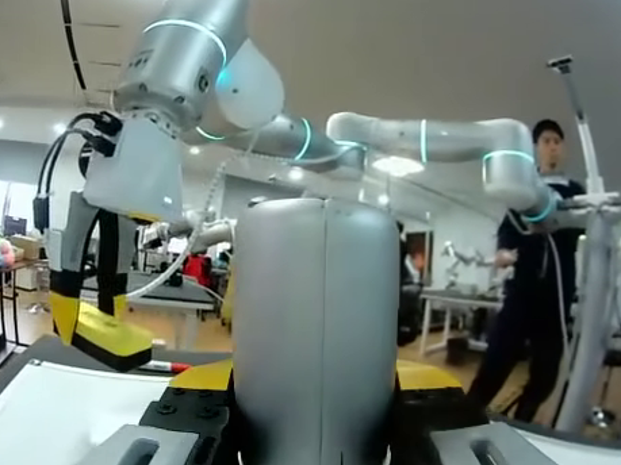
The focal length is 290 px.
- nearest pick (the spot at (x=117, y=287), the spot at (x=184, y=289)): the spot at (x=117, y=287)
- distance from camera to the spot at (x=456, y=271): 3.40 metres
- closer one (the spot at (x=397, y=150), the spot at (x=525, y=102)): the spot at (x=397, y=150)
